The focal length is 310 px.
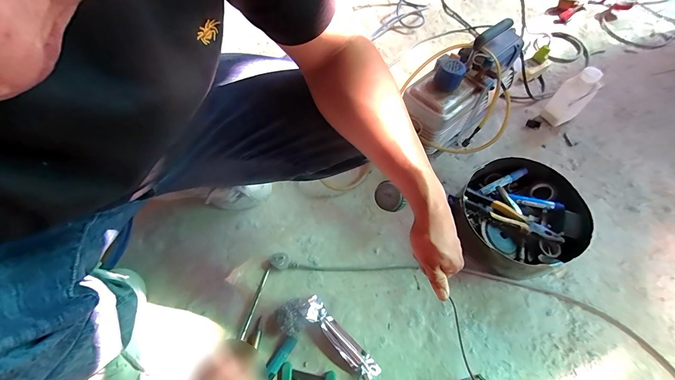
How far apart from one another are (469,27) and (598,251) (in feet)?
2.675

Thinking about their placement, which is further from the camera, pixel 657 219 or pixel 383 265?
pixel 657 219

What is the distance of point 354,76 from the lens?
0.354 meters

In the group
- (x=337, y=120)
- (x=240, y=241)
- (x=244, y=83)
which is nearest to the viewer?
(x=337, y=120)

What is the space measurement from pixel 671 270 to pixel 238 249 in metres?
0.913

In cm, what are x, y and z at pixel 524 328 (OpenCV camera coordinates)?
(35.6, 26.2, 58.2)

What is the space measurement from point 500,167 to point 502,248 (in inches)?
8.33

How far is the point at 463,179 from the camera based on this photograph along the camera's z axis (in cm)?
78.4

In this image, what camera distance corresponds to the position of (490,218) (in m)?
0.619

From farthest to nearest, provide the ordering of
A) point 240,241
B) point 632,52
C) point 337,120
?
point 632,52 > point 240,241 > point 337,120

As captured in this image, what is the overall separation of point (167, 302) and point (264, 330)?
8.19 inches

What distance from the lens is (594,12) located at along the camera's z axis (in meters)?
1.098

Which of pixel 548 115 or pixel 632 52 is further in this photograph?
pixel 632 52

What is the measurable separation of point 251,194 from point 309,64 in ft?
1.312

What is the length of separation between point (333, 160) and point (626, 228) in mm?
719

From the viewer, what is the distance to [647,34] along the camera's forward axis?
104.5 cm

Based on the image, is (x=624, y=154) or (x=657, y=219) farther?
(x=624, y=154)

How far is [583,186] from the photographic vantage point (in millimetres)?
755

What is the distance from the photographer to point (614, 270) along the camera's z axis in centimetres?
64.7

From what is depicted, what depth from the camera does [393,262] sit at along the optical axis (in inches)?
25.21

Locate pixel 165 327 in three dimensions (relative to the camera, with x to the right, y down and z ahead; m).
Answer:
(-0.332, 0.265, 0.592)

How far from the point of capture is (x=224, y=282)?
632 millimetres

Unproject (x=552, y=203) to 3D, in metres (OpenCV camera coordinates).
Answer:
(0.443, 0.028, 0.634)
